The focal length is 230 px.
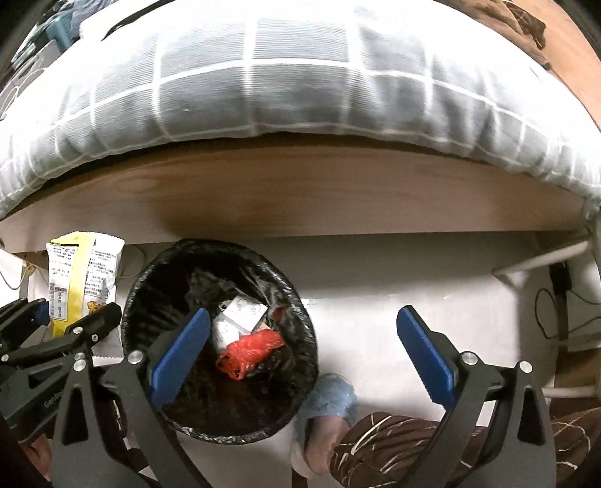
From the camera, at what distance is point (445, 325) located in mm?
501

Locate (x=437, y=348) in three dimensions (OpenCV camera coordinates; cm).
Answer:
(5.1, 3.9, 7.0)

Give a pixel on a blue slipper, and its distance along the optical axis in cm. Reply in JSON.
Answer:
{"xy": [330, 399], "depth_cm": 39.9}

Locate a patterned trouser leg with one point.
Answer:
[394,444]

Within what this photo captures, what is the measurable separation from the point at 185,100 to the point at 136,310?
1.031 feet

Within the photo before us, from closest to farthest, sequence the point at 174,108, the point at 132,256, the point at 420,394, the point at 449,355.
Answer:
1. the point at 449,355
2. the point at 174,108
3. the point at 420,394
4. the point at 132,256

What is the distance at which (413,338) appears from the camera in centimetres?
8.7

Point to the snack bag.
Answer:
(79, 278)

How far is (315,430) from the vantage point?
33.2 centimetres

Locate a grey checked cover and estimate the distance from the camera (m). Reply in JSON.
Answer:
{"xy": [281, 82], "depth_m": 0.088}

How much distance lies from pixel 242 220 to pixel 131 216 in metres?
0.140

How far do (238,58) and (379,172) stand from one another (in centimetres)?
14.1

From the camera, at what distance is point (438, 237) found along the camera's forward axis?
1.894 ft

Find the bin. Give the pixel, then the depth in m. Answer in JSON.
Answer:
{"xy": [224, 339], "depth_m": 0.459}

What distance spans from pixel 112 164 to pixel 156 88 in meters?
0.110

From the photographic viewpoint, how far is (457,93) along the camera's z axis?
8.9cm

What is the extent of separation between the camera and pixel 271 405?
26.1 centimetres

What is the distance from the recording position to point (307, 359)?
0.804ft

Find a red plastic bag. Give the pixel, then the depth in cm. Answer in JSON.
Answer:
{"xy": [251, 352], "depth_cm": 42.6}

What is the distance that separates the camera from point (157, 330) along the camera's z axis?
31.6 cm

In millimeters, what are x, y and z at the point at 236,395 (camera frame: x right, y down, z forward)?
(-114, 265, 334)

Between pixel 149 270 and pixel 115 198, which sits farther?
pixel 149 270

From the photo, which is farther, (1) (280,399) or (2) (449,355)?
(1) (280,399)
